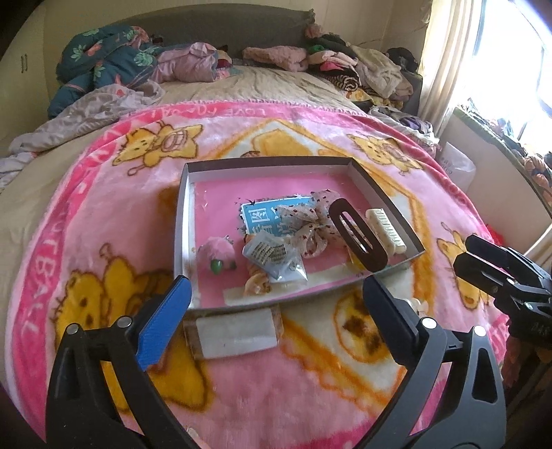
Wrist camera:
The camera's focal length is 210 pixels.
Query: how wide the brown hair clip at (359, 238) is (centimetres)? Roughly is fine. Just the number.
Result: 3
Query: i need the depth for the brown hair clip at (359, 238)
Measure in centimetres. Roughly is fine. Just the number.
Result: 24
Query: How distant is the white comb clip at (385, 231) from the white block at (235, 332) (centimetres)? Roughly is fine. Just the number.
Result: 21
